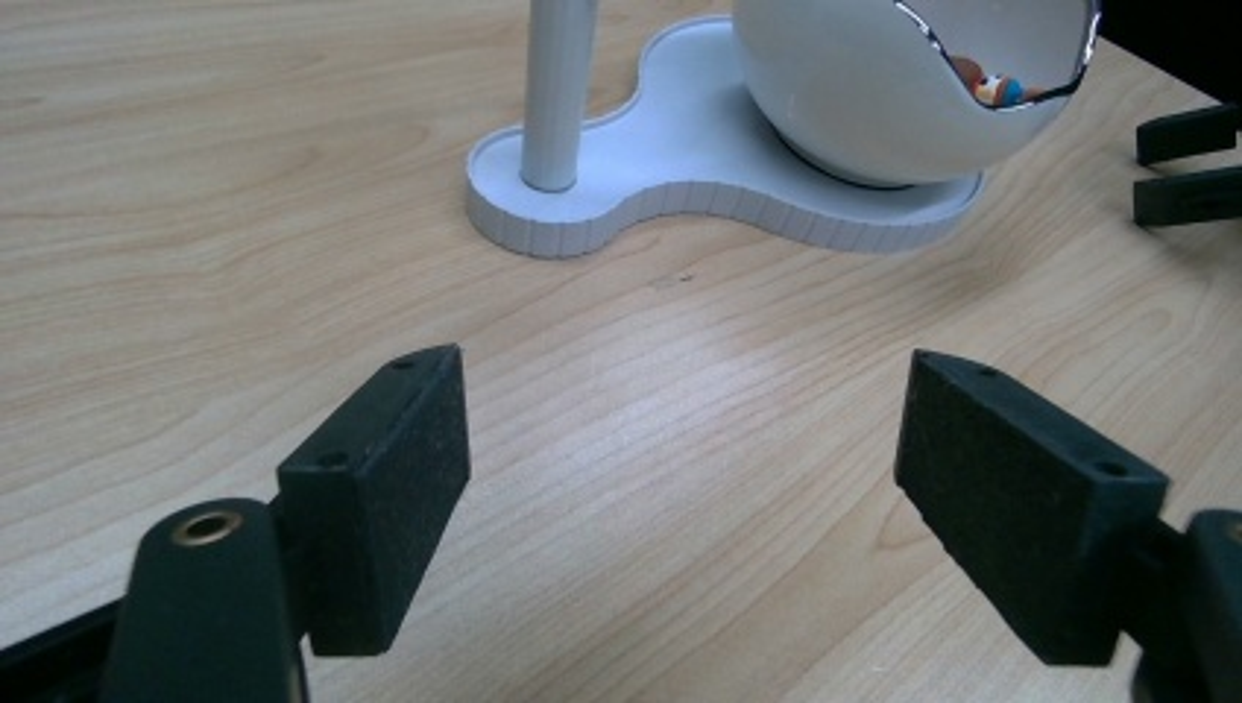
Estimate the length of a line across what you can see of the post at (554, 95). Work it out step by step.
True span ≈ 1.9 cm
Edges: (525, 93), (583, 97)
Span in the image = sqrt((583 - 525)^2 + (97 - 93)^2) = 58 px
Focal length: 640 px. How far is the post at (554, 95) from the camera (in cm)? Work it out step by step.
Depth = focal length * true span / span in the image = 640 * 1.9 / 58 = 21.0 cm
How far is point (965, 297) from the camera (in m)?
0.255
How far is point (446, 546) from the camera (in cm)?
15.8
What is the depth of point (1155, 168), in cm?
35.9
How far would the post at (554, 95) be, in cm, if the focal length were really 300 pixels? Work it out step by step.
Depth = focal length * true span / span in the image = 300 * 1.9 / 58 = 9.8 cm
